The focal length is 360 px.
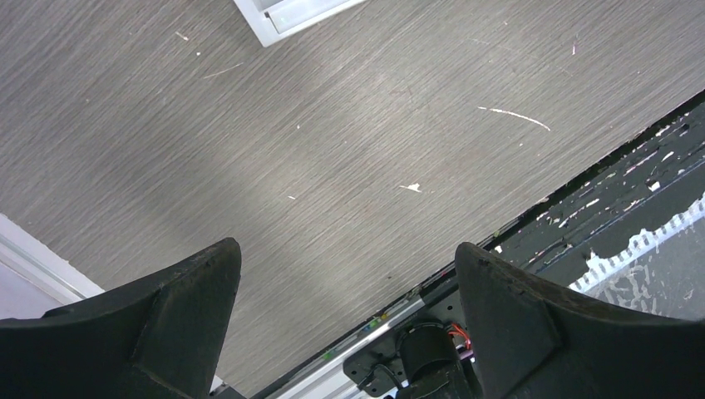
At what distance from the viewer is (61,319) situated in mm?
65

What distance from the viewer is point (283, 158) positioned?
1.114 feet

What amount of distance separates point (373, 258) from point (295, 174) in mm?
123

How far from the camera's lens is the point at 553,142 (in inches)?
14.07

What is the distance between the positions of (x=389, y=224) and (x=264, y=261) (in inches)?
5.37

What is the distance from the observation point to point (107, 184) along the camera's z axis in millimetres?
335

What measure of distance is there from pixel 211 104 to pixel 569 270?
42.1cm

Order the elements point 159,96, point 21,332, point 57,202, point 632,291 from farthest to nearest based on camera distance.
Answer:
point 632,291, point 57,202, point 159,96, point 21,332

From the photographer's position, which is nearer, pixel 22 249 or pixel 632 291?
pixel 22 249

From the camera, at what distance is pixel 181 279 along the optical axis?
9.8cm

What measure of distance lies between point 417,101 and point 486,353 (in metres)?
0.26

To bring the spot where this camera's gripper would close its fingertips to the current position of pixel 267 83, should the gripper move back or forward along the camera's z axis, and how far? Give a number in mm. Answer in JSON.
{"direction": "forward", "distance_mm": 165}

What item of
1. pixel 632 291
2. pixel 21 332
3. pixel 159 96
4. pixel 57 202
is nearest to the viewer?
pixel 21 332

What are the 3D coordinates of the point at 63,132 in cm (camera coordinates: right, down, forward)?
(-25.5, -6.1, 31.4)

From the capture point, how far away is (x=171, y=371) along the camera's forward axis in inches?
3.62

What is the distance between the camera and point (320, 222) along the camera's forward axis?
36.7cm

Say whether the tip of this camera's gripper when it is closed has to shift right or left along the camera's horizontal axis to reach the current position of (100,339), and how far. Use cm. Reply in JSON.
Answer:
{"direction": "left", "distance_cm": 4.4}

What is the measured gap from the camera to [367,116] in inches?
13.09

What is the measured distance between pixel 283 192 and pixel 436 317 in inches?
8.86

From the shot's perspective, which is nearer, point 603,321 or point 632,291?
point 603,321

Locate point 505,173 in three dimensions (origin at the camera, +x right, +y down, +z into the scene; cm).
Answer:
(15.7, -2.9, 36.5)

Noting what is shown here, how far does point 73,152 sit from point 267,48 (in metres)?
0.20

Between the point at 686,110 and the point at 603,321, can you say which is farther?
the point at 686,110

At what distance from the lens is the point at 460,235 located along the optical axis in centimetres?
38.7

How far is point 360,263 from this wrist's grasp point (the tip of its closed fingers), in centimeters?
24.5

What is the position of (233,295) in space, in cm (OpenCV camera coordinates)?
(-4.7, 3.7, 14.1)

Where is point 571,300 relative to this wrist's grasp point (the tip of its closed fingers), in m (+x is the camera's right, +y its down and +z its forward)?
(0.053, 0.005, -0.068)
